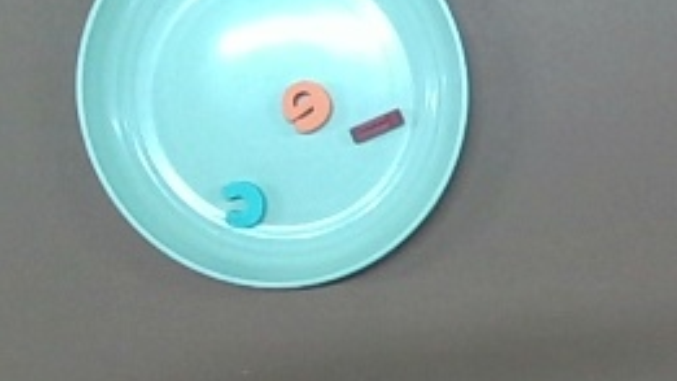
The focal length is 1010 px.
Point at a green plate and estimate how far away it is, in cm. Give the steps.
Pixel: (188, 27)
Edge pixels: (76, 90), (468, 90)
Size in the image = 468 − 76 = 392 px
True size ≈ 19.8 cm
Distance from the camera = focal length × true size / size in the image = 1010 × 19.8 / 392 = 51.0 cm
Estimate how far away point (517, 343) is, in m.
0.551
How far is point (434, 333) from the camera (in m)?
0.549
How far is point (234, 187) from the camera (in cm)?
53.0
